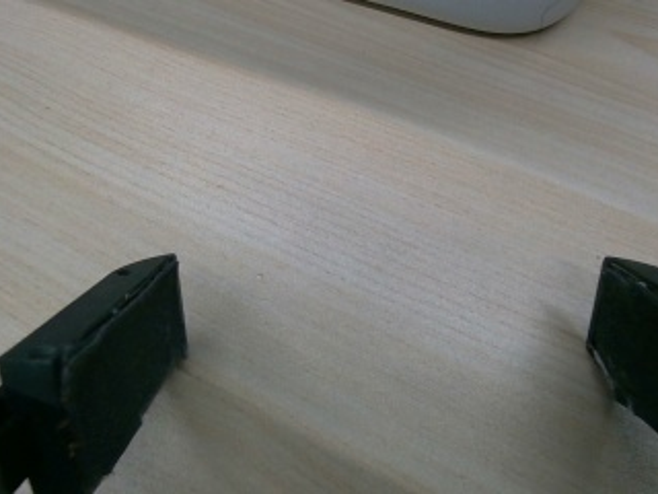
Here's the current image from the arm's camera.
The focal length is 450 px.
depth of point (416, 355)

Maybe 9.8 cm.

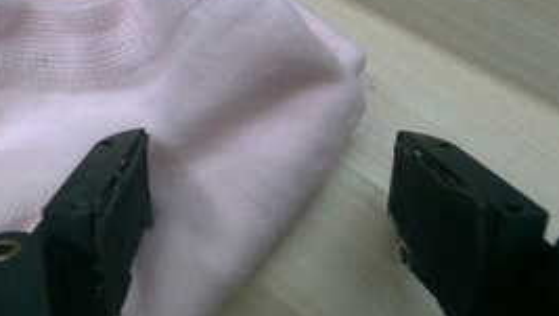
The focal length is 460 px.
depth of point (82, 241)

Maybe 6.1 cm.

